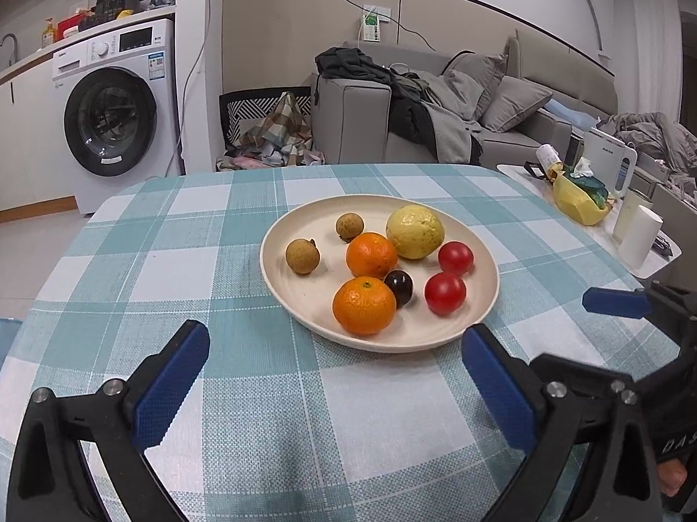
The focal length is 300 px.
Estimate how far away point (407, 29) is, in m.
1.899
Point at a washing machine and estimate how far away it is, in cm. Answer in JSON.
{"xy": [112, 114], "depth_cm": 103.9}
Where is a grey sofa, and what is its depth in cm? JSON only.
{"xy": [502, 149], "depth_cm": 148.0}
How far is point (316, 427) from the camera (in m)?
0.170
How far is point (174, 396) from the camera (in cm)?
8.3
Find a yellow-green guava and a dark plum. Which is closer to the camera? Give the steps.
Yellow-green guava: pixel (414, 232), depth ≈ 29.1 cm
Dark plum: pixel (398, 286), depth ≈ 25.2 cm
Depths: 25.2 < 29.1
Answer: dark plum
